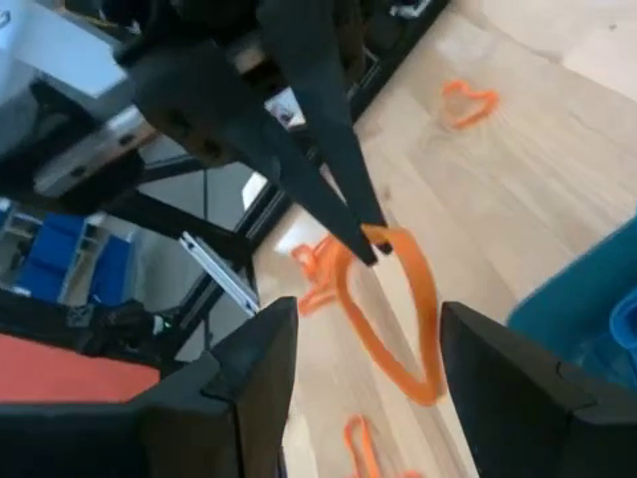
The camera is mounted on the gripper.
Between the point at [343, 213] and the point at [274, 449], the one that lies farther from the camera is the point at [343, 213].
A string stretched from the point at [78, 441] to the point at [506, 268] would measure 31.2cm.
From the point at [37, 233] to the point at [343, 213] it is 402.6cm.
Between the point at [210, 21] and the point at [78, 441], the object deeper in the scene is the point at [210, 21].
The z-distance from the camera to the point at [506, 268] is 30.6cm.
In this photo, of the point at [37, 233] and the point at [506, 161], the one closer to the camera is the point at [506, 161].
